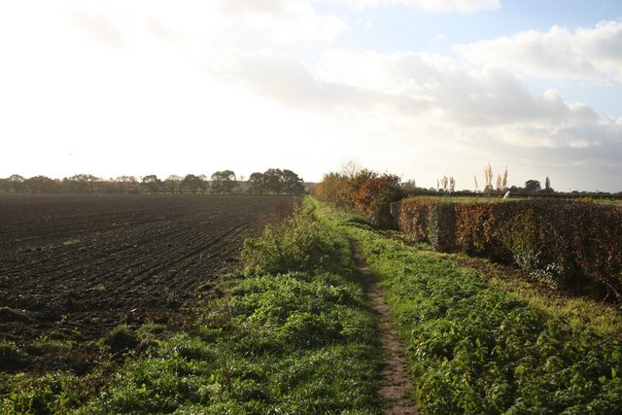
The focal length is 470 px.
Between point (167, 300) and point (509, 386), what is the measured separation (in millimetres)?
8821

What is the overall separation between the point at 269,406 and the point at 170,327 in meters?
4.47

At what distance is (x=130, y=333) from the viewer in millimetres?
9227

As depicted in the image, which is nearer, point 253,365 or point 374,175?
point 253,365

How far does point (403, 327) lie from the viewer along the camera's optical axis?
30.7 ft

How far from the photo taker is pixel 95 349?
8.47 metres

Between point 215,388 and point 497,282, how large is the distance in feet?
28.7

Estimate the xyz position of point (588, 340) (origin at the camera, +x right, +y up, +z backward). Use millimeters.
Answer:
(3925, -1883, -6582)

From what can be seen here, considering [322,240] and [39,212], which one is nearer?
[322,240]

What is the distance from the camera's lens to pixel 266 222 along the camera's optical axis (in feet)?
117

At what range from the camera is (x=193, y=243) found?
24.5 meters

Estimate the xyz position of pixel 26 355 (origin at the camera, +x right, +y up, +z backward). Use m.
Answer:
(-4.83, -2.51, -7.91)

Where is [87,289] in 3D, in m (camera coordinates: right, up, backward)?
(-6.19, -2.27, -12.91)

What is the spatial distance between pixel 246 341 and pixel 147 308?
394 cm

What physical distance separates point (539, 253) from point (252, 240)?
9448 mm

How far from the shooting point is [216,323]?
9672 millimetres

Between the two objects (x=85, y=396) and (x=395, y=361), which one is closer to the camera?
(x=85, y=396)

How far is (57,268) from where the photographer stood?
635 inches

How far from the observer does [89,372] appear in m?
7.44

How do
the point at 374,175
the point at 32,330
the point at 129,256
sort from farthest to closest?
the point at 374,175, the point at 129,256, the point at 32,330

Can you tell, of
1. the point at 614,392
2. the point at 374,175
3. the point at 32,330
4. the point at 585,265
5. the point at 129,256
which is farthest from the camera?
the point at 374,175

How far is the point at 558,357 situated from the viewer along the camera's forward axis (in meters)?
6.08

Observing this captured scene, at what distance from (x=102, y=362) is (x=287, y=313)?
3.74m
